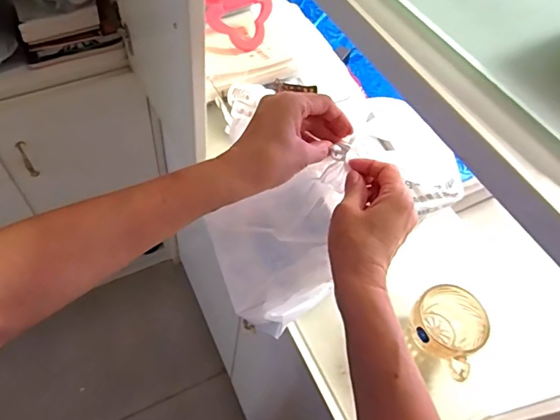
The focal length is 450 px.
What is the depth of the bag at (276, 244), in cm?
49.9
